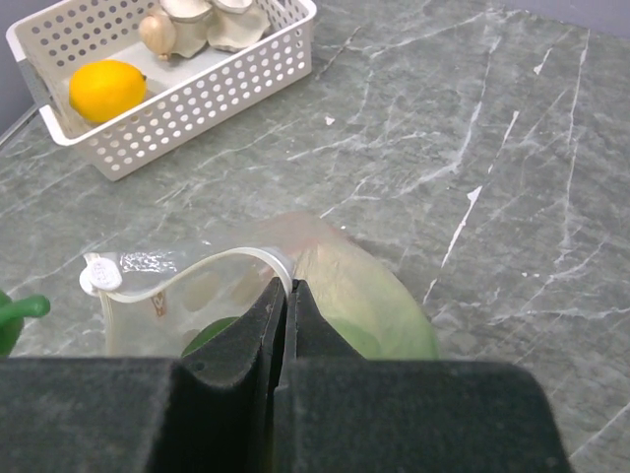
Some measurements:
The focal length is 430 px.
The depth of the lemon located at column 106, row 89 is 0.45 m.
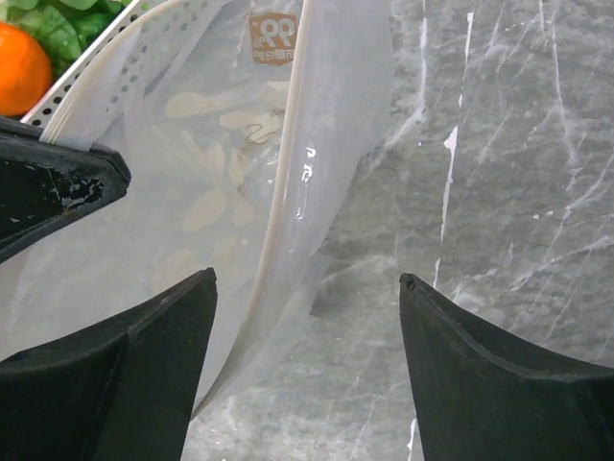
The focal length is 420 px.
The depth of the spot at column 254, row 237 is 0.38 m.
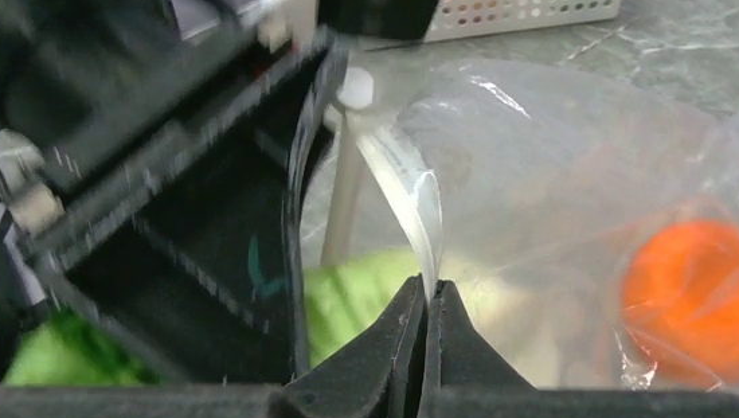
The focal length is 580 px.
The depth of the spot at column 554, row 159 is 0.45 m.
